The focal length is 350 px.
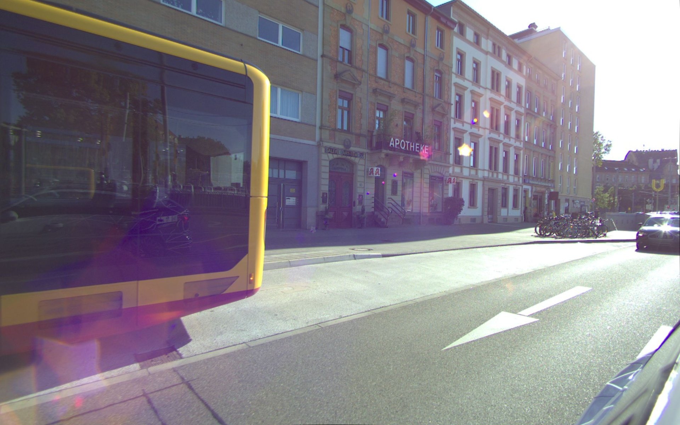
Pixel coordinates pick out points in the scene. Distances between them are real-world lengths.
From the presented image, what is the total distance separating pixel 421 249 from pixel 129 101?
9.16 m

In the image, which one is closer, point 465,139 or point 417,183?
point 417,183

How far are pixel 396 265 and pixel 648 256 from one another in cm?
883

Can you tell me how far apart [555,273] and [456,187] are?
2114 cm

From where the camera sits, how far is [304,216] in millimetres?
19050

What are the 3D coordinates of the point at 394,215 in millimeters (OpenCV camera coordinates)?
(3749, 439, 22458)

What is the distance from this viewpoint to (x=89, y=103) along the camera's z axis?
11.1 feet

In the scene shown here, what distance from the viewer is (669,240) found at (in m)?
13.8

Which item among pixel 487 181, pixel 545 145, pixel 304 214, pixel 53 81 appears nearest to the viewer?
pixel 53 81

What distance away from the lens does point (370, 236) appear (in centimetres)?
1580

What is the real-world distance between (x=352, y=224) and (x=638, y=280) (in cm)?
1470

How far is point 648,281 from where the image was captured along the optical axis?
24.2ft

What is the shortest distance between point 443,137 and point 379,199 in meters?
7.89

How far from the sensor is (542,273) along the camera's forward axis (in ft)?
27.0

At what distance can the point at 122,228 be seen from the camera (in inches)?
135

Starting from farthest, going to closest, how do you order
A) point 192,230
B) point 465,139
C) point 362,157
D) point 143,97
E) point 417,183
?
1. point 465,139
2. point 417,183
3. point 362,157
4. point 192,230
5. point 143,97

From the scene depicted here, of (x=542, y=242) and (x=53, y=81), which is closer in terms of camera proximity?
(x=53, y=81)

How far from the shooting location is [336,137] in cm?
1972

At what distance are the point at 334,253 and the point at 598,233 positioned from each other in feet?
60.8

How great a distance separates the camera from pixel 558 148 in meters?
42.6

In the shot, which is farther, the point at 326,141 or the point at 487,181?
the point at 487,181

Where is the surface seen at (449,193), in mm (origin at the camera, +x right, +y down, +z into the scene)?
(8954, -1116, 27556)

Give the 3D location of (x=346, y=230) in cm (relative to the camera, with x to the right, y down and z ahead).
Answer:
(59, 110, 1851)
